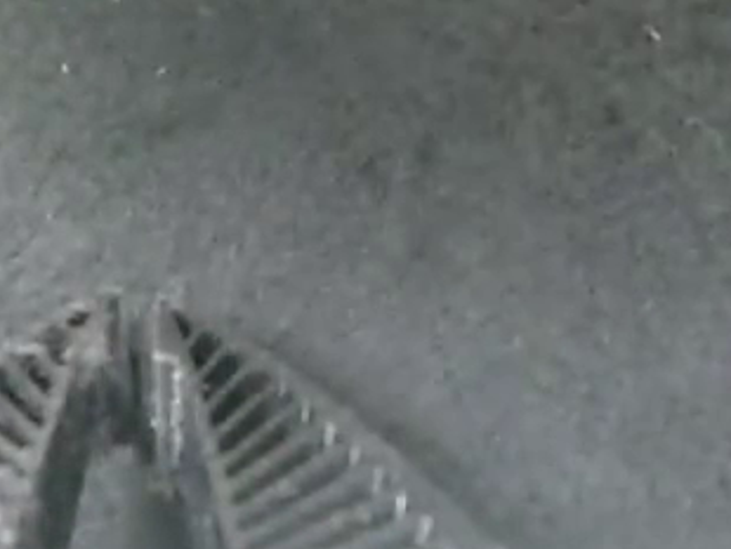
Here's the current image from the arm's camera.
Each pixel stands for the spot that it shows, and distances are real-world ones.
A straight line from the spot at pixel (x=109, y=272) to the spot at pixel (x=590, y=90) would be 0.064 meters long.
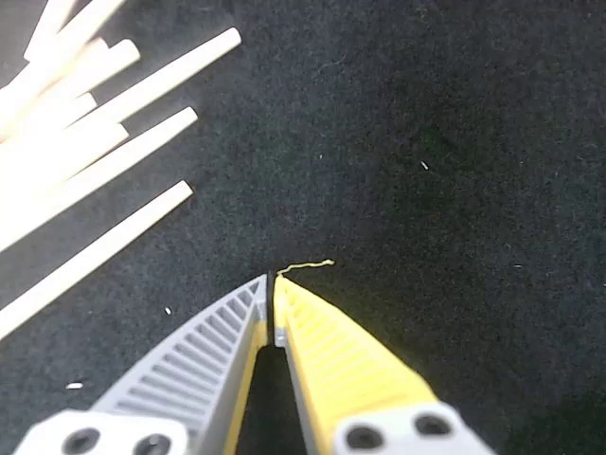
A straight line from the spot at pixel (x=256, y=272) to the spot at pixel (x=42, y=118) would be 0.073 meters long.
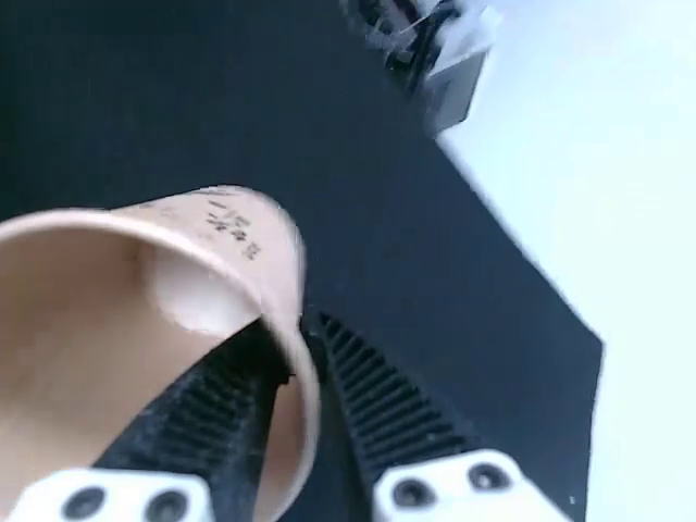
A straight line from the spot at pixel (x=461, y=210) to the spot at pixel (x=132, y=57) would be 0.264 meters long.
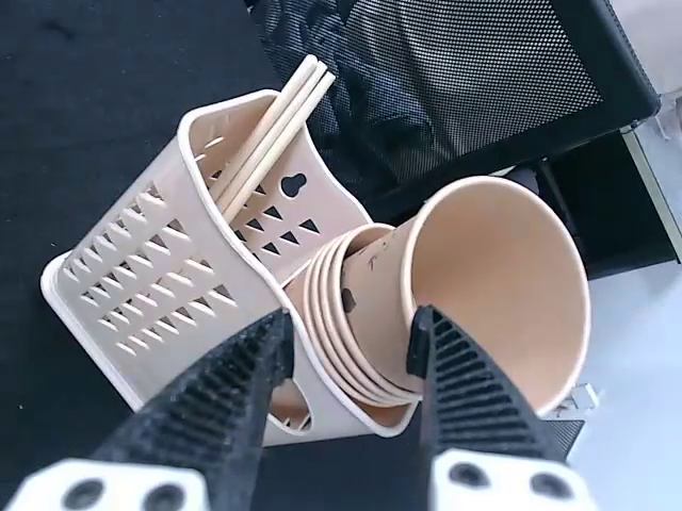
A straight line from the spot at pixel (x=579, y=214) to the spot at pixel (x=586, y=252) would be 0.103 meters long.
